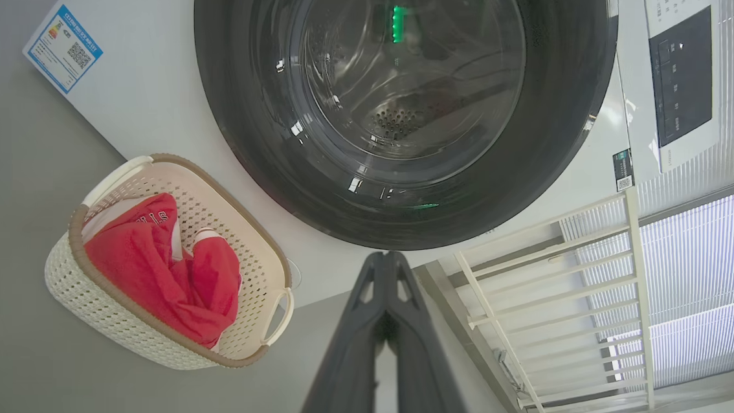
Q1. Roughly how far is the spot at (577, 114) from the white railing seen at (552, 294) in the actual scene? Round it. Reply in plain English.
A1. distance from the spot at (577, 114) to the white railing seen at (552, 294) is roughly 65in

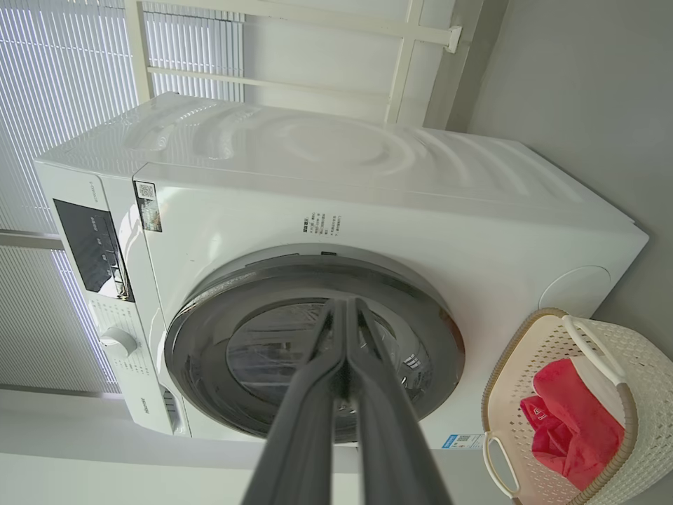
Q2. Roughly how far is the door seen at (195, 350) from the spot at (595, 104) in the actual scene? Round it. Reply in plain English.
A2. distance from the door seen at (195, 350) to the spot at (595, 104) is roughly 31in

